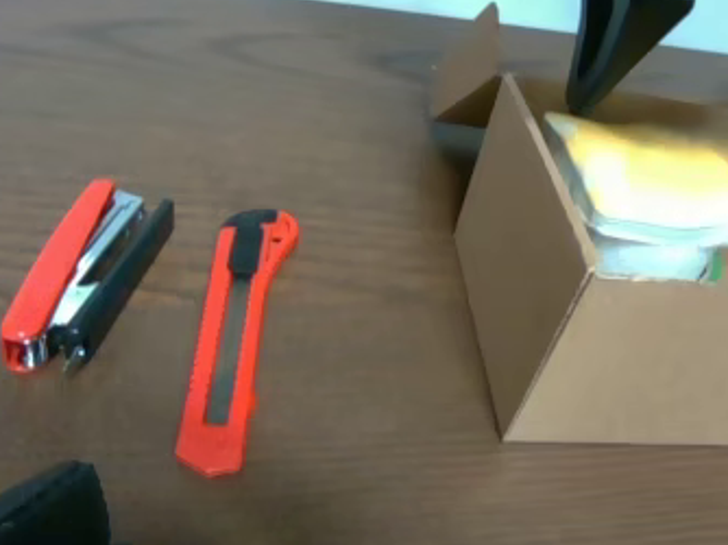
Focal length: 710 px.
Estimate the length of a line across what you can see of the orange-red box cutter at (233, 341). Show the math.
Physical span ≈ 2.6 cm
Opposite edges: (198, 332), (257, 347)
Span in pixels = √((257 - 198)² + (347 - 332)²) = 61 px
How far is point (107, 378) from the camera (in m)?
0.271
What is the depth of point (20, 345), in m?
0.254
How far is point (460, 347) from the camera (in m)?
0.327
